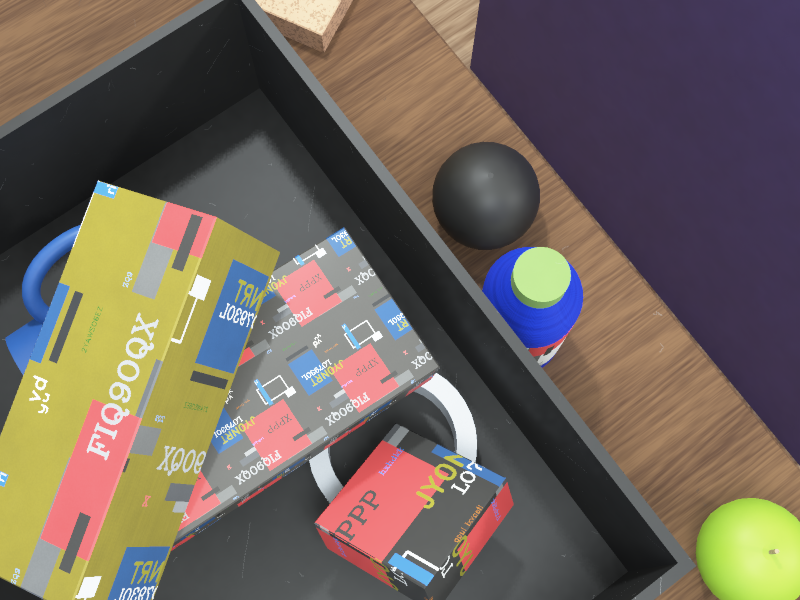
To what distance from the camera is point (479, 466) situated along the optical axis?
1.956 feet

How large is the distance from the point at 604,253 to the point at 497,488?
0.19 m

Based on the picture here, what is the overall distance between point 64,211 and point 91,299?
0.21 metres

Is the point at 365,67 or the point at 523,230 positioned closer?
the point at 523,230

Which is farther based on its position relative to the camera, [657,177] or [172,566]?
[657,177]

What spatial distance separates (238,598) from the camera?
25.15 inches

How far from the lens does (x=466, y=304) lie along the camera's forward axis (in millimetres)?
589

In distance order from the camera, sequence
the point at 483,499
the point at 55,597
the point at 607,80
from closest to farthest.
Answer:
the point at 55,597, the point at 483,499, the point at 607,80

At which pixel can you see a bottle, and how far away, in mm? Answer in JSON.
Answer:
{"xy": [536, 297], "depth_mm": 566}

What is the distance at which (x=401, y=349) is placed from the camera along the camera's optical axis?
58.7 cm

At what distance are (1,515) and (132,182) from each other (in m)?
0.27

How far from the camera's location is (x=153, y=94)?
2.137ft

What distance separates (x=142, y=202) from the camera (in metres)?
0.51

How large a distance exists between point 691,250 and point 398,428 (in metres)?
0.93

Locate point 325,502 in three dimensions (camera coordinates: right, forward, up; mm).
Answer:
(-45, 654, -121)

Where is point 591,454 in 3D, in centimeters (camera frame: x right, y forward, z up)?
(9.6, 55.0, -7.8)

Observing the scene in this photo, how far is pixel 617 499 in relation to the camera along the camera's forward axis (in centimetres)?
56.0

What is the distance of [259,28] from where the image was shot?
61.9cm
